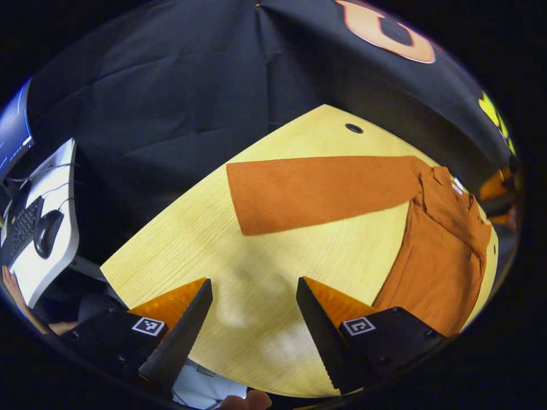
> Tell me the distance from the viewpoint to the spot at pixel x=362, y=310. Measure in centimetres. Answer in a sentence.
I'd say 8.5 centimetres.
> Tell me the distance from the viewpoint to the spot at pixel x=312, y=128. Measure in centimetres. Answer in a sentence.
I'd say 39.7 centimetres.
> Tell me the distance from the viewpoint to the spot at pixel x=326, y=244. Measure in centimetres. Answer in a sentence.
I'd say 20.5 centimetres.
